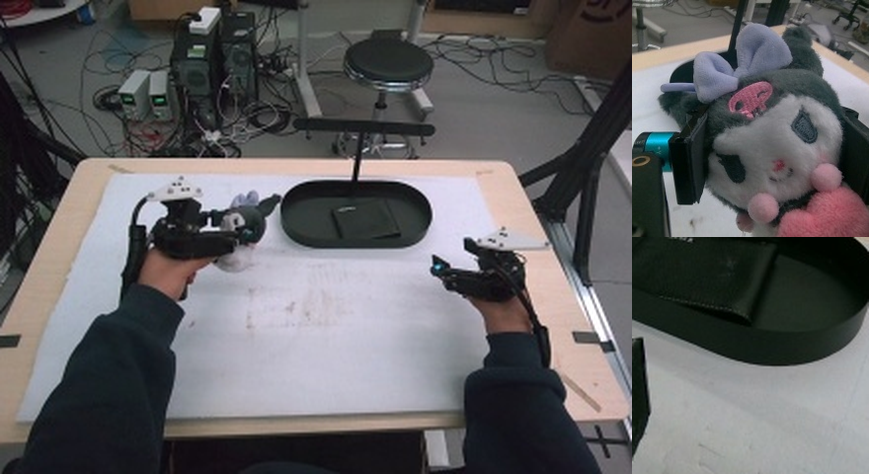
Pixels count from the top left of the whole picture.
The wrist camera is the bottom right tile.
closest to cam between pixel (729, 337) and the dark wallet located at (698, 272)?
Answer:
pixel (729, 337)
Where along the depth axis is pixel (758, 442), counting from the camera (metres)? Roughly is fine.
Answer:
about 0.19 metres
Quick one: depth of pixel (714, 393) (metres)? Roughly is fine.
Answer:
about 0.21 metres
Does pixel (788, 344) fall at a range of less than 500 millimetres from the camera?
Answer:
yep
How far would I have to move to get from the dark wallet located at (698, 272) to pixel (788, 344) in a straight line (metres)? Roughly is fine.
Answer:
about 0.10 metres
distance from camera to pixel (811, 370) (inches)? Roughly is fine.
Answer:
about 9 inches
